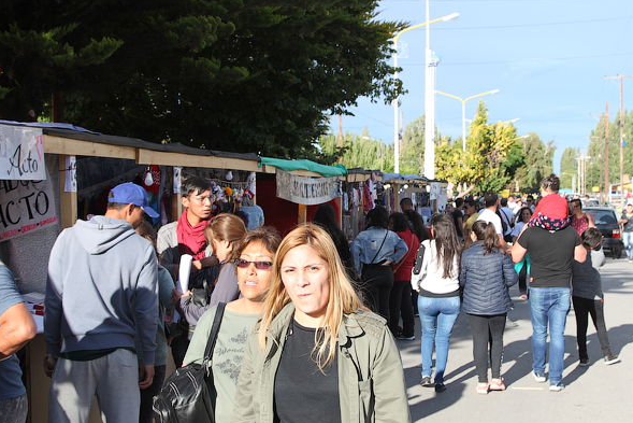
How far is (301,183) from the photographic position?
11.1 m

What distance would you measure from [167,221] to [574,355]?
5.47 meters

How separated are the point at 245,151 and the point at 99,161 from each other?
799 centimetres

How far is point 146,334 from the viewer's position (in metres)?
4.30

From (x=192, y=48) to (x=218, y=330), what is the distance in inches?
346

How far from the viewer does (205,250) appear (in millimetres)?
5693

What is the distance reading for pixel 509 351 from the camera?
9.51m

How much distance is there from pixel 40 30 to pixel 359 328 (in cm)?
931

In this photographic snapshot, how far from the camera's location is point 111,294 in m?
4.14

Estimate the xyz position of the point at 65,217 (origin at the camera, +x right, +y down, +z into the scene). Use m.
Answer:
(-1.96, 0.05, 5.68)

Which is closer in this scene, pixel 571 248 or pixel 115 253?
pixel 115 253

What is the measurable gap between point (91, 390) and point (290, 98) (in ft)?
39.2

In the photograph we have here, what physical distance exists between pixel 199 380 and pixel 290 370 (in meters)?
0.50

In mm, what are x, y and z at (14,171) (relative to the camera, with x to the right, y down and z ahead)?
(-2064, -276, 4978)

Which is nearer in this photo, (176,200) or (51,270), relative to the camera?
(51,270)

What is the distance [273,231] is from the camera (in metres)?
3.35

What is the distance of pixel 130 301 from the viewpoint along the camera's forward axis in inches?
167

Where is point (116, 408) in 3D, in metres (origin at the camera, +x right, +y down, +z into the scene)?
(-1.14, 1.12, 4.18)

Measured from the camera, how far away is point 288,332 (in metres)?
2.76

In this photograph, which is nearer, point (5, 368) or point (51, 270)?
point (5, 368)

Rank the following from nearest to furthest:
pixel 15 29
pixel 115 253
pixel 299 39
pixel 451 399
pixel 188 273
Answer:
pixel 115 253, pixel 188 273, pixel 451 399, pixel 15 29, pixel 299 39

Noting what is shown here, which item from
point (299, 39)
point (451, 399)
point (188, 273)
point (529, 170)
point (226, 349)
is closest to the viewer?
point (226, 349)

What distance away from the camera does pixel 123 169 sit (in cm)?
812
